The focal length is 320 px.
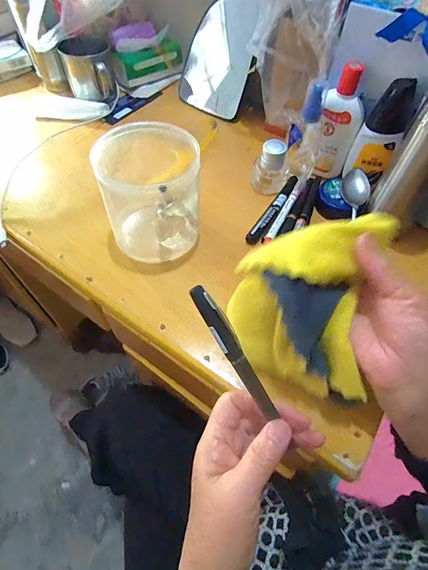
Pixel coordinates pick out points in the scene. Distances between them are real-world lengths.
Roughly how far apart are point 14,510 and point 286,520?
901 mm

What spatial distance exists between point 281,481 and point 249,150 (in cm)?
49.5

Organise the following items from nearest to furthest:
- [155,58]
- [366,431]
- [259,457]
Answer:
[259,457] < [366,431] < [155,58]

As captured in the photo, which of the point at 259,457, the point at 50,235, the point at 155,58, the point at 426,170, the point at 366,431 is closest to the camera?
the point at 259,457

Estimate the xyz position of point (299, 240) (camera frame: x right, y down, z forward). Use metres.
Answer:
(0.073, -0.038, 0.272)

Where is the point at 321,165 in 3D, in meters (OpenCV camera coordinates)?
(0.162, -0.181, 0.484)

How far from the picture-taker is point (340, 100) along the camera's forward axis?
41.4 cm

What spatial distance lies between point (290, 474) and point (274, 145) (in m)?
0.438

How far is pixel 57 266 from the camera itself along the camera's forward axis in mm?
398

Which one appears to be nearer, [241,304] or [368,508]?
[241,304]

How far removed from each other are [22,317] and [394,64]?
1.207 meters

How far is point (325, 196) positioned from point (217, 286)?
0.203 m

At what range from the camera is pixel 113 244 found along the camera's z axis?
416mm

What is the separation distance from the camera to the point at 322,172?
491 millimetres

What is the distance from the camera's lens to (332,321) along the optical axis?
0.273 metres

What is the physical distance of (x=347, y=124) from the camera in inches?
16.82

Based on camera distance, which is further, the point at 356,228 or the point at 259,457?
the point at 356,228

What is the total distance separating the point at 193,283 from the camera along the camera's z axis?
38.9 centimetres

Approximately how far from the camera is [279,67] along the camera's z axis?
1.538 feet

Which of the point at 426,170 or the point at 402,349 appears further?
the point at 426,170

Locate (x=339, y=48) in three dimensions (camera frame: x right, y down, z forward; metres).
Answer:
(0.157, -0.297, 0.401)

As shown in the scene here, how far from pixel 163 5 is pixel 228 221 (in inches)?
18.25

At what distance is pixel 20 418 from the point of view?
100.5cm
